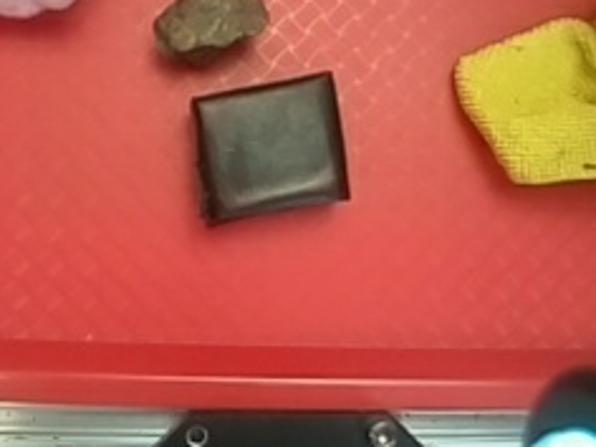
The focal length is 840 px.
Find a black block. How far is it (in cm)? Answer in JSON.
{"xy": [274, 147], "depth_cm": 26.4}
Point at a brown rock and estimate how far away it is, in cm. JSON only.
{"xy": [210, 3], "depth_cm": 27.4}
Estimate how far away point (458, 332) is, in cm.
28.0
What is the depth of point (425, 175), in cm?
28.4
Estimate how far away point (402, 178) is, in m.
0.284
